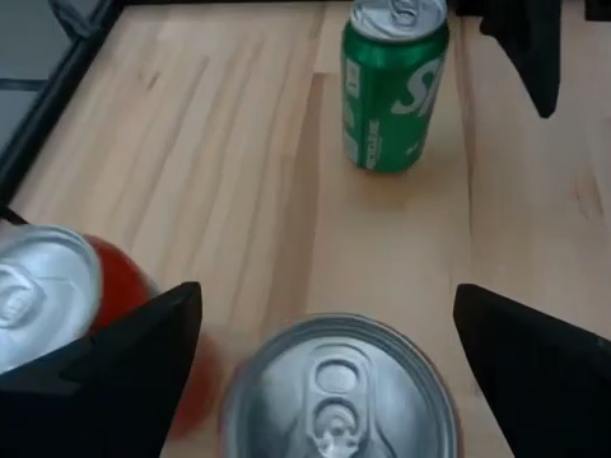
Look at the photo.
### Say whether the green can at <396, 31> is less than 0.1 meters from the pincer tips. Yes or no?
No.

